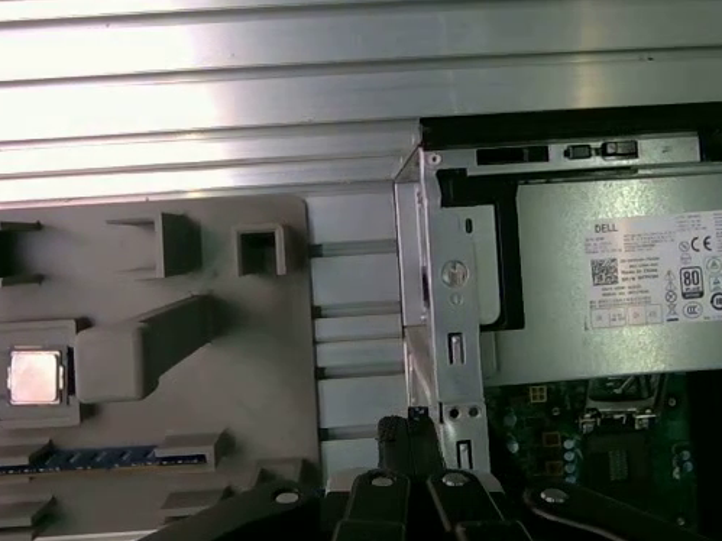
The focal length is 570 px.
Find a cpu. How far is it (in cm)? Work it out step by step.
Pixel: (35, 376)
Edge pixels: (7, 377), (62, 377)
Size in pixels = 62 - 7 = 55 px
Physical size ≈ 3.3 cm
Depth = focal length · physical size / size in pixels = 570 · 3.3 / 55 = 34.2 cm
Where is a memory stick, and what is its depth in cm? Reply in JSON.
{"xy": [99, 454], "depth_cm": 35.1}
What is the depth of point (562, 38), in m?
0.39
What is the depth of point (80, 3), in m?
0.38
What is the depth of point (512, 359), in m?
0.22
